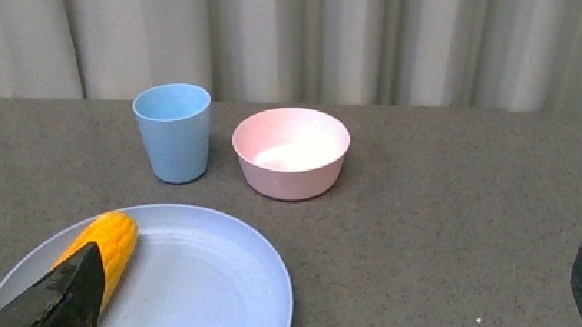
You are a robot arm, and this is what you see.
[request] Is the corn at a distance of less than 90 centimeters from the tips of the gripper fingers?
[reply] Yes
